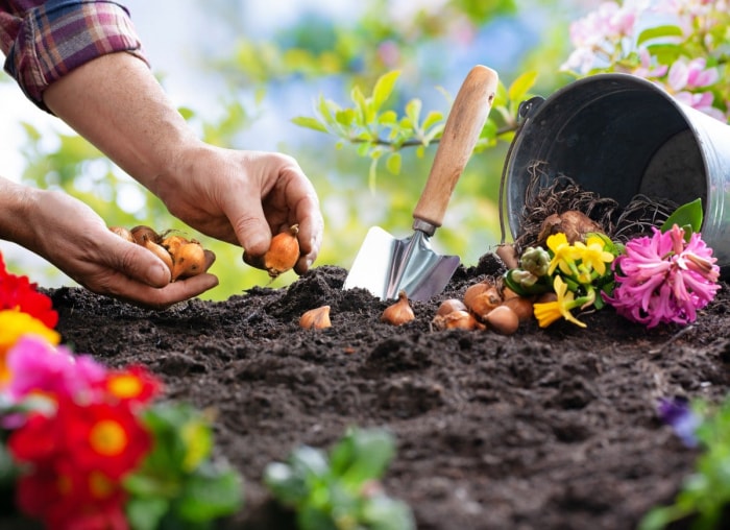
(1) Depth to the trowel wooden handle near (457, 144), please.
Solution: 115.9 cm
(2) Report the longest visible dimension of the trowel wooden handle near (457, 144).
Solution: 15.7 cm
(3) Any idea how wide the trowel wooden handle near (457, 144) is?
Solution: 2.9 cm
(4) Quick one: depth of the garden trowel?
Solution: 115.7 cm
